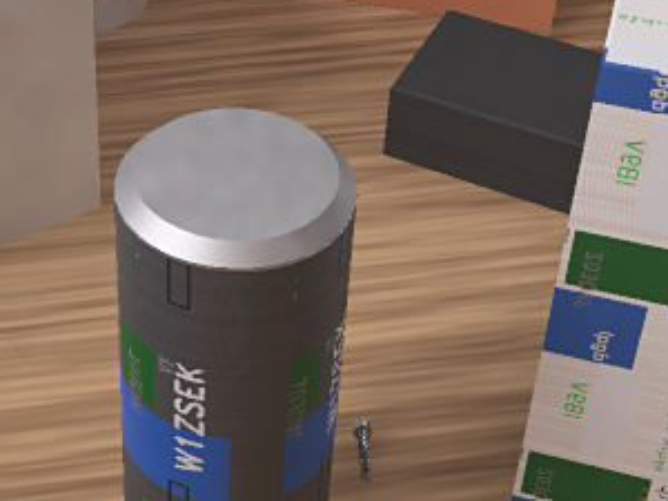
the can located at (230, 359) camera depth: 36cm.
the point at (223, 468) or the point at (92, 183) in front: The point at (223, 468).
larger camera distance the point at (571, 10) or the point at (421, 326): The point at (571, 10).
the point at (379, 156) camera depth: 57cm.
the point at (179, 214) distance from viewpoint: 34cm.
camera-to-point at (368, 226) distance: 55cm.
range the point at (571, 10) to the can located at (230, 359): 34cm.
